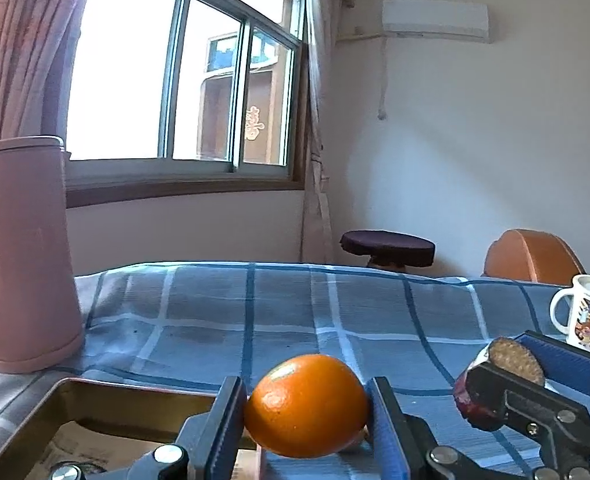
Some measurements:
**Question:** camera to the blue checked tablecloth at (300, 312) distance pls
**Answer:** Approximately 410 millimeters

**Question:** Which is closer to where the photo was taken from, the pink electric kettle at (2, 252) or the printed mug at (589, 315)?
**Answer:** The pink electric kettle

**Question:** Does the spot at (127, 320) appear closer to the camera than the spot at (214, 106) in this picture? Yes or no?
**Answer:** Yes

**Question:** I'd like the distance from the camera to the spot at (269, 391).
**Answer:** Approximately 99 millimeters

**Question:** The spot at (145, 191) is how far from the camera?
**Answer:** Approximately 1286 millimeters

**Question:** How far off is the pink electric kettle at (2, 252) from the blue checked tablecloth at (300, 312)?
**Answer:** Approximately 331 millimeters

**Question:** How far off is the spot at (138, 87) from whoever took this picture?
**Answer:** Approximately 1272 millimeters

